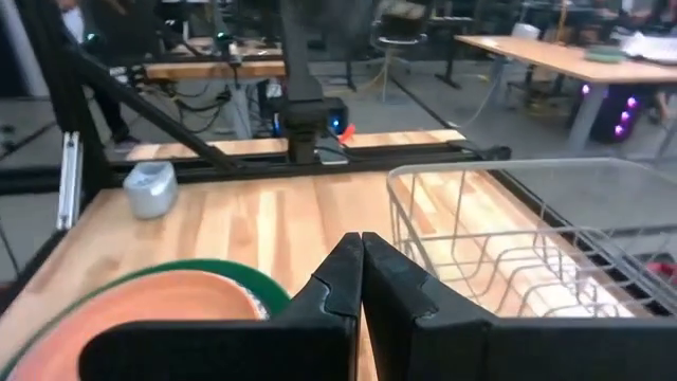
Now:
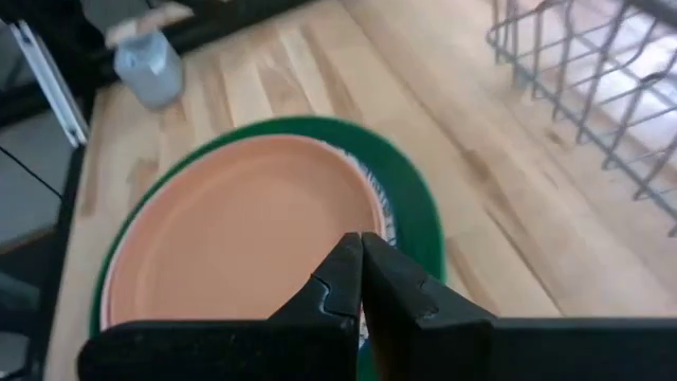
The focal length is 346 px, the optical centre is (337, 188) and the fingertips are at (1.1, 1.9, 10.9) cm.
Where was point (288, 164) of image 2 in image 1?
[209, 297]
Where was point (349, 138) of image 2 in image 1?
[266, 290]
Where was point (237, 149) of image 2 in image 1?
[179, 277]
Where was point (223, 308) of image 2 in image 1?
out of view
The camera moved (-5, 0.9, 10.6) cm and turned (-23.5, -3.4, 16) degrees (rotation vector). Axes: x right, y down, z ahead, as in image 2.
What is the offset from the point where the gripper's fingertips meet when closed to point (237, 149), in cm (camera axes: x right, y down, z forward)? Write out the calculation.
Match in image 1: (179, 277)
Lens distortion: small, but the point shifts too little to triangulate reliably
Depth: about 29.3 cm
Right of the camera = (x - centre x) * depth / focal length = (237 - 337) * 29.3 / 346 = -8.5 cm
Down from the camera = (y - centre y) * depth / focal length = (149 - 188) * 29.3 / 346 = -3.3 cm
Offset = (right, down, depth) - fingertips = (-8.5, -3.3, 29.3) - (1.1, 1.9, 10.9) = (-9.6, -5.2, 18.4) cm
Is that point where the fingertips would close? no
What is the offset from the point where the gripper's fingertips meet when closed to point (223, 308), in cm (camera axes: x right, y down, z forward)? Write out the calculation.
Match in image 1: out of view, so can't triangulate
Depth: about 23.8 cm
Right of the camera = (x - centre x) * depth / focal length = (223 - 337) * 23.8 / 346 = -7.8 cm
Down from the camera = (y - centre y) * depth / focal length = (308 - 188) * 23.8 / 346 = 8.3 cm
Offset = (right, down, depth) - fingertips = (-7.8, 8.3, 23.8) - (1.1, 1.9, 10.9) = (-8.9, 6.4, 12.9) cm
Is that point where the fingertips would close? no
